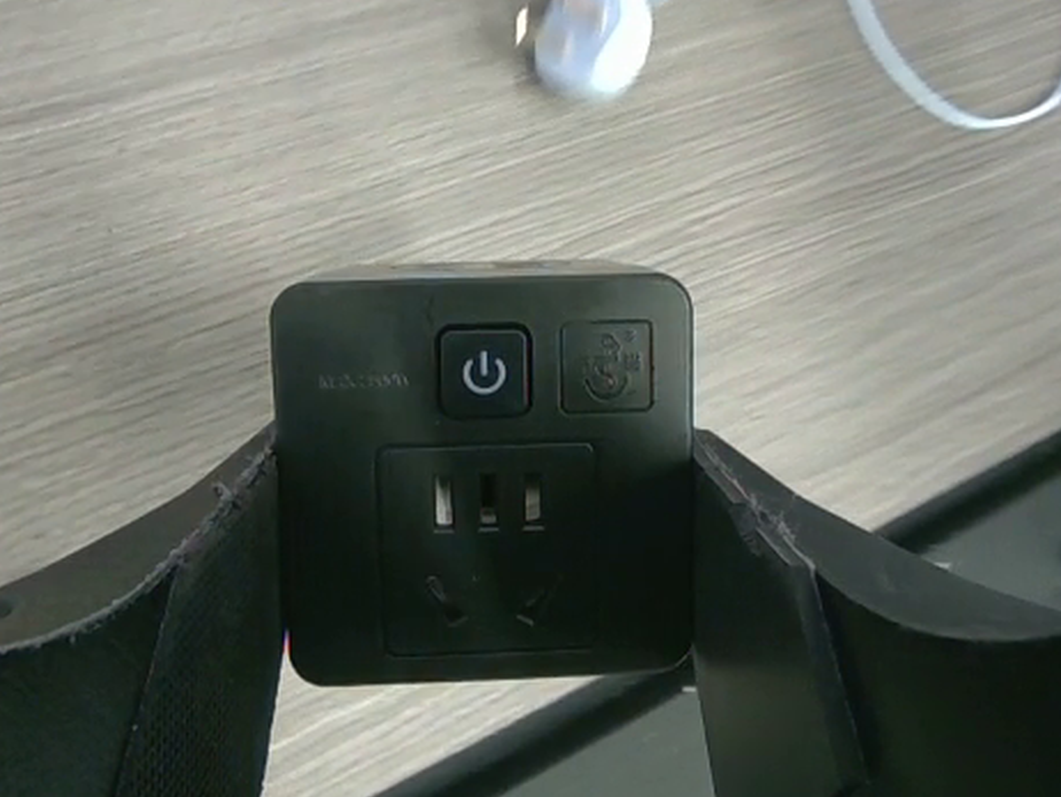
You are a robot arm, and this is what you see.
- Determine the physical width of the black cube plug. Report lengths in centimetres. A rough figure will do.
- 6 centimetres
- I want to know how far the black cube plug is from the camera. Report lengths in centimetres. A rough figure will do.
- 12 centimetres
